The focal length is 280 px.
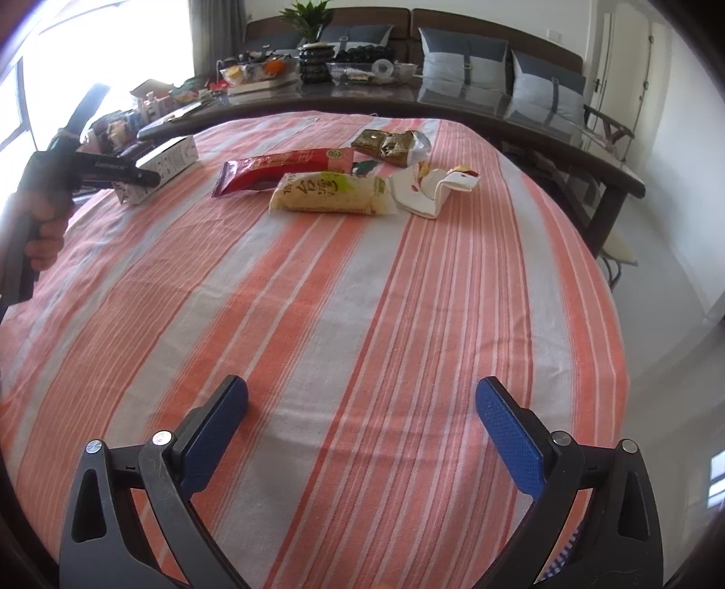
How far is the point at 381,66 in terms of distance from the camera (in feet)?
1.651

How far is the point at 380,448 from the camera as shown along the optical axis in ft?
0.328

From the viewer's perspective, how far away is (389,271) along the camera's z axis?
0.538 feet

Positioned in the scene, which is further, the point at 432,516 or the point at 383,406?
the point at 383,406

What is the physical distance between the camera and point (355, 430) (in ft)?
0.346

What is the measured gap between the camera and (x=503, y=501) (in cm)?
8.0

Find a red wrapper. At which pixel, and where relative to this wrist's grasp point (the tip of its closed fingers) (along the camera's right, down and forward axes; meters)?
(281, 170), offset (-0.065, -0.141, 0.073)

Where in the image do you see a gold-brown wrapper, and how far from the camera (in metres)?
(385, 142), 0.262 metres

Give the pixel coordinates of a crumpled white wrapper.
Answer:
[430,190]

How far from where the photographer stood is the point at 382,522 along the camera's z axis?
0.080 m

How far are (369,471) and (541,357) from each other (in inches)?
3.91

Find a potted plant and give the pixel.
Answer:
[312, 59]

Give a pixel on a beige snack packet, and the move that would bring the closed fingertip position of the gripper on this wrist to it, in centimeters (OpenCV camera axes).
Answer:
(331, 195), offset (-2.2, -11.1, 6.1)

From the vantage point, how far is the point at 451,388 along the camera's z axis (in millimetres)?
116

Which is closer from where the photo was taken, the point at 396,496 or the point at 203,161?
the point at 396,496

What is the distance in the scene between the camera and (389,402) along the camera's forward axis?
0.114 m

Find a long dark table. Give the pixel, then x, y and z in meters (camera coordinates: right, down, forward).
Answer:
[453, 99], at (0.203, -0.437, 0.473)

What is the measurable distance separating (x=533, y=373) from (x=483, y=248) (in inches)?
3.61

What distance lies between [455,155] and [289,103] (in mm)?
371

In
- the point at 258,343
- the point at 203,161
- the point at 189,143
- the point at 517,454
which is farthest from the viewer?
the point at 203,161

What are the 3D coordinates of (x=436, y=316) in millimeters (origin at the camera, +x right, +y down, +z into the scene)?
(39, 9, 142)

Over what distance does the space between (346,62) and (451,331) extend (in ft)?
2.435

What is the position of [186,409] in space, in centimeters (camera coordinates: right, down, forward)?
(-8.2, 5.2, 10.6)
